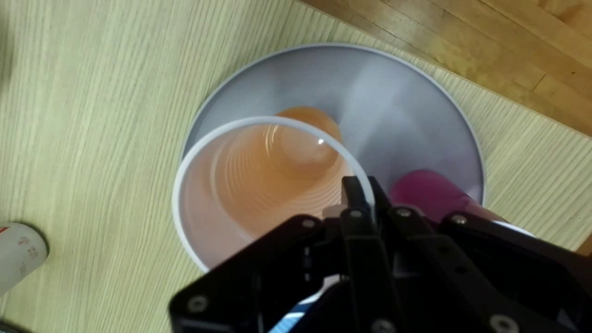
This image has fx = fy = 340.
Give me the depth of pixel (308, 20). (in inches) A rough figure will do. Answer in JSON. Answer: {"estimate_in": 10}
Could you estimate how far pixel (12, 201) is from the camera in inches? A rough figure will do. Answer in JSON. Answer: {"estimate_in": 14}
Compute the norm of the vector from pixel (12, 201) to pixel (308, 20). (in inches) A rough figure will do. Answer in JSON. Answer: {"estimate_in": 14}
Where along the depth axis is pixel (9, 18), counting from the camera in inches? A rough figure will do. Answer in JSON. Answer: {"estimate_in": 11}
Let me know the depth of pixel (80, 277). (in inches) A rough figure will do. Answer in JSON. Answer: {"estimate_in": 15}
